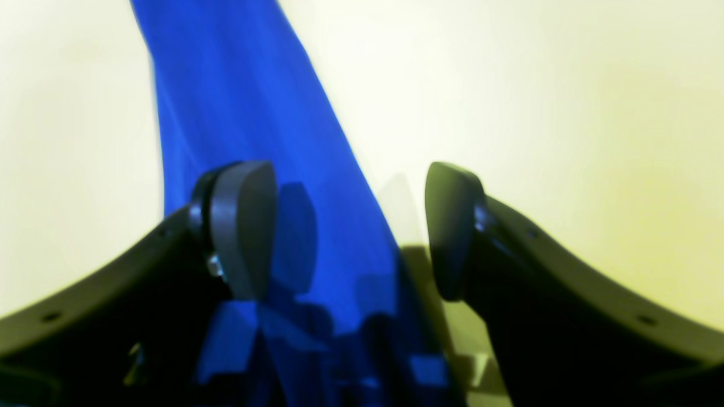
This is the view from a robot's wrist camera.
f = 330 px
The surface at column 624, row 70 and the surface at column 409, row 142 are 3.7 inches apart.
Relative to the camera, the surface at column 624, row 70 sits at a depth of 5.3 inches.
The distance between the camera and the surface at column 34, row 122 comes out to 7.0 inches.
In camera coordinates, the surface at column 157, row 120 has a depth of 6.4 inches.
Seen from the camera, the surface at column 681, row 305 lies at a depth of 4.9 inches.
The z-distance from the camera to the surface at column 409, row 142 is 5.8 inches.
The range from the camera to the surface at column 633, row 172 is 5.2 inches.
